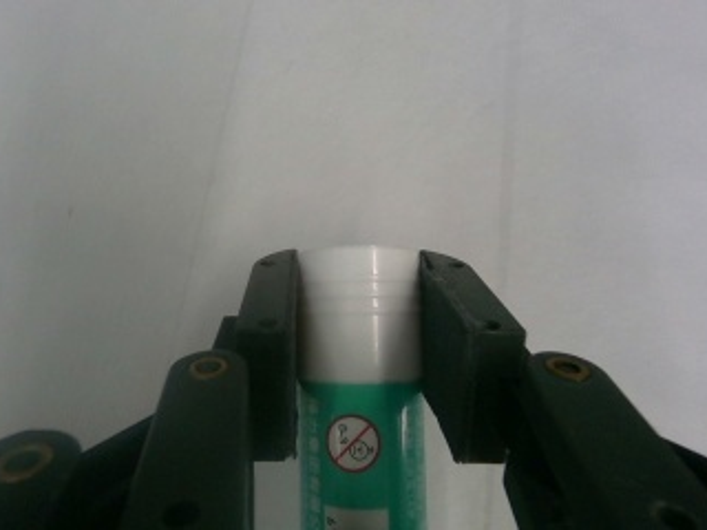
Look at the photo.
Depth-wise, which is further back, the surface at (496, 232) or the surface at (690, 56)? the surface at (690, 56)
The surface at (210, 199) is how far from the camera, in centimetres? 14.1 cm
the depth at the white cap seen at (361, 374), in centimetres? 8.9 cm
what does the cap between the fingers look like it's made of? smooth plastic
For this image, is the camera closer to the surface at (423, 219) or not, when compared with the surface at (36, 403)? no
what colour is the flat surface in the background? white or light grey
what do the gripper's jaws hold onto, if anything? it's holding a tube with a white cap, like a glue stick.
